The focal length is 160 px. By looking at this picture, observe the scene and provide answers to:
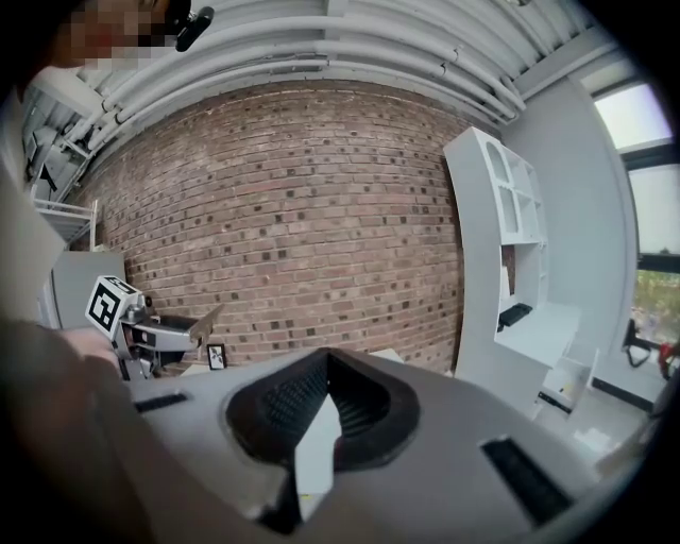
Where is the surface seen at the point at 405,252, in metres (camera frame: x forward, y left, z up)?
(0.826, -0.388, 0.105)

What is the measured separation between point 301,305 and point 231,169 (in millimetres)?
806

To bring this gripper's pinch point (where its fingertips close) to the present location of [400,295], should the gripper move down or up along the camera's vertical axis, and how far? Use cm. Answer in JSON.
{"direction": "down", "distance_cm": 8.0}

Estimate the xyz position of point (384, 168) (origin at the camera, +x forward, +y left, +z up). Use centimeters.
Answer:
(77.6, -27.7, 57.0)

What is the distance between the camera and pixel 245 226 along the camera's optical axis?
71.5cm

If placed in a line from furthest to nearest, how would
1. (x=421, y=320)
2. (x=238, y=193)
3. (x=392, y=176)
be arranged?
(x=421, y=320), (x=392, y=176), (x=238, y=193)

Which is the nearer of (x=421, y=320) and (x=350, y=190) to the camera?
(x=350, y=190)

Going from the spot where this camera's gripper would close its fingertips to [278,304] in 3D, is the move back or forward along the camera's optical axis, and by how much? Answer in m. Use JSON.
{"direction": "forward", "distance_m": 0.658}

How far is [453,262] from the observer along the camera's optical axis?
0.875 meters

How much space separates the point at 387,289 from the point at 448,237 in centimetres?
52.5

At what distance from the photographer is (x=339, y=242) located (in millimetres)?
778

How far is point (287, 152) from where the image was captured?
0.707 meters

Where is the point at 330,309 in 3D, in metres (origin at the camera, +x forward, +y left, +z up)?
(0.798, 0.014, -0.192)

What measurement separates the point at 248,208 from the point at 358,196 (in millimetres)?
556

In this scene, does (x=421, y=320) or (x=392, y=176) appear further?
(x=421, y=320)

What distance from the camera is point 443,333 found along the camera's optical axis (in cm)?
90.6

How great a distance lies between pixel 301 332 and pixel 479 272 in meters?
1.015

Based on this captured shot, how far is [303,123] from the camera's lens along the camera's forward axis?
701 millimetres

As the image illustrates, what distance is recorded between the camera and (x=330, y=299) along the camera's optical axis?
0.794 m

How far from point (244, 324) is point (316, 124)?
115.2 cm

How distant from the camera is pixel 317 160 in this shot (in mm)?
731

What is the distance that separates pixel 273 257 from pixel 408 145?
103.1 centimetres

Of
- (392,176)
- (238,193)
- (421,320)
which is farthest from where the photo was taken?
(421,320)

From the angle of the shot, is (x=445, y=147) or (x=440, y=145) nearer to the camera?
(x=445, y=147)

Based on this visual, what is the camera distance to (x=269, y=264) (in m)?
0.745

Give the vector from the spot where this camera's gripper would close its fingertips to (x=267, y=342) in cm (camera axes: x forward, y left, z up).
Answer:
(66.4, 34.1, -32.0)

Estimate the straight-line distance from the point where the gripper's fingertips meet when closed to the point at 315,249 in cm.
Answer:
68.4
